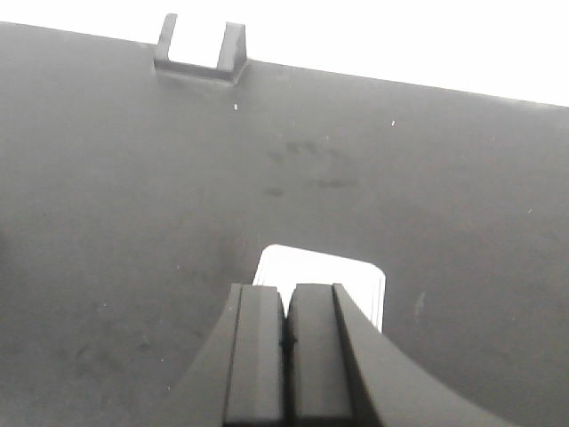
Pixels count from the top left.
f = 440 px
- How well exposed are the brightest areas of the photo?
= They are overexposed, washed out to plain white with almost no detail.
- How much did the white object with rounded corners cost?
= Can't tell from the photo.
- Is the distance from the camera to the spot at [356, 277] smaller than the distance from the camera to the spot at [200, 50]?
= yes
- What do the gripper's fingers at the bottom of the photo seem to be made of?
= They seem to be made of grey plastic or rubber, though the photo doesn't make it certain.
